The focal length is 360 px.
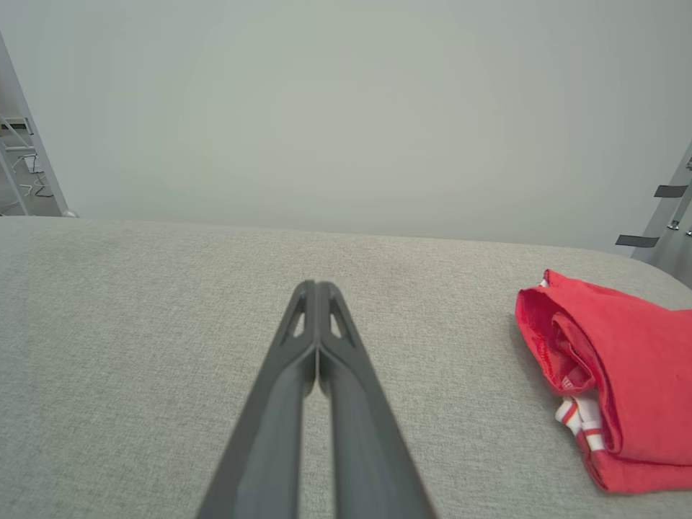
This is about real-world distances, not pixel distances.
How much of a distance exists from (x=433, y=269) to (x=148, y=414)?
30.2 cm

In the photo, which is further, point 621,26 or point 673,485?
point 621,26

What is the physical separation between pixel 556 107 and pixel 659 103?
0.463 ft

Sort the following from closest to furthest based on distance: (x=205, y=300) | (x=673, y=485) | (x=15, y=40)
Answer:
1. (x=673, y=485)
2. (x=205, y=300)
3. (x=15, y=40)

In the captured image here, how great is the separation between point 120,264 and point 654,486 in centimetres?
46.8

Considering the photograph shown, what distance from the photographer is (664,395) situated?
236mm

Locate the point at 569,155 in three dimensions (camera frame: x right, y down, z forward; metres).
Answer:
(0.349, -0.164, 0.595)

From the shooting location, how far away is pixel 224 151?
641 millimetres

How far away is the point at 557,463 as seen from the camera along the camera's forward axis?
226mm

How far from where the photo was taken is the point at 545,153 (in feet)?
1.953

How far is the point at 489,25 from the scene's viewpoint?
507mm

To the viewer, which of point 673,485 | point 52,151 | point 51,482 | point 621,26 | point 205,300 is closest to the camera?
point 51,482

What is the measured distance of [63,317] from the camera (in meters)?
0.290

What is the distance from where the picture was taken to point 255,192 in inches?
26.81

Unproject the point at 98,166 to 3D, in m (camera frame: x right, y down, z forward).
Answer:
(-0.529, -0.199, 0.696)

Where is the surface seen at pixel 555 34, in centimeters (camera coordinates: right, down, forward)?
(28.6, -30.9, 50.8)

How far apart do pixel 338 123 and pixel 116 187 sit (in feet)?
1.663

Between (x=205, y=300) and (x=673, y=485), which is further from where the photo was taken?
(x=205, y=300)

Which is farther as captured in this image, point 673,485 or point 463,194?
point 463,194

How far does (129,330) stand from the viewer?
0.930 feet

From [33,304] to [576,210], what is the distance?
780mm

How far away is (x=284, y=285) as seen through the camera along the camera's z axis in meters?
0.351

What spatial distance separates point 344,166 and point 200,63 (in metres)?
0.297
